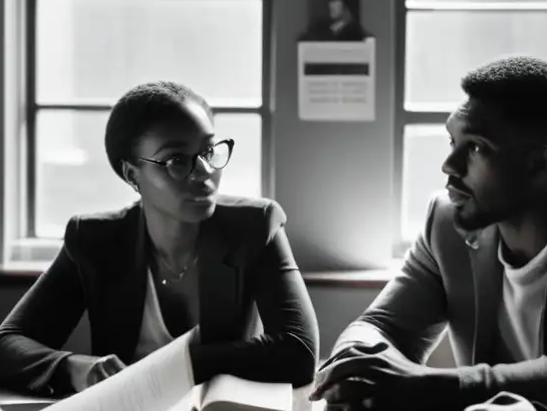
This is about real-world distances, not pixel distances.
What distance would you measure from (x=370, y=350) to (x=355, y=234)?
6.01 feet

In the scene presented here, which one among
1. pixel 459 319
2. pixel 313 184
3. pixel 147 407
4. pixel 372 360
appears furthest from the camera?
pixel 313 184

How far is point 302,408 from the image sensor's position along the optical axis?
6.08ft

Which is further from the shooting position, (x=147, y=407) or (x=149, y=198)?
(x=149, y=198)

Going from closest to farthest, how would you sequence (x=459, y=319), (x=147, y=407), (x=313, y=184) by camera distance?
1. (x=147, y=407)
2. (x=459, y=319)
3. (x=313, y=184)

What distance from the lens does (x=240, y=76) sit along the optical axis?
3.88 metres

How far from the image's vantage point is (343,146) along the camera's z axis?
3.66 m

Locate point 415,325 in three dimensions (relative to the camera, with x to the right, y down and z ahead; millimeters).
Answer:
(297, 251, 2203)

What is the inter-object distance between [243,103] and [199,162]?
1.60 m

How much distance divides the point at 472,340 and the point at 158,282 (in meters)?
0.70

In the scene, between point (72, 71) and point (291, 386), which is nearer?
point (291, 386)

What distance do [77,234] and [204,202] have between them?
311 millimetres

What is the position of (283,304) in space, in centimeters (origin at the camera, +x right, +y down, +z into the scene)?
(2, 21, 227)

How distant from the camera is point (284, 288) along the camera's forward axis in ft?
7.56

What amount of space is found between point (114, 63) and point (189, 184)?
1.75 metres

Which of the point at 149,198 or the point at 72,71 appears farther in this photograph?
the point at 72,71

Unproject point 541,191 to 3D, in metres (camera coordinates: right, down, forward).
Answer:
(0.51, -0.03, 2.03)

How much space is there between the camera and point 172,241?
2.39 m

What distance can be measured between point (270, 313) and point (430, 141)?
67.6 inches

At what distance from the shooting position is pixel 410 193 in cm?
383

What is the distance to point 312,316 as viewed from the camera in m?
2.25

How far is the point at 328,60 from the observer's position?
12.0 feet

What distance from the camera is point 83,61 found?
3.92 m
